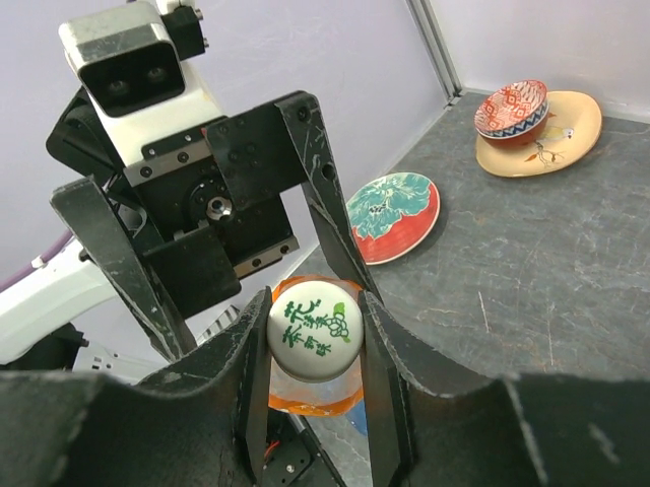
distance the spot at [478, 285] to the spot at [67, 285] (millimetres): 530
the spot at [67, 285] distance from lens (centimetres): 33.5
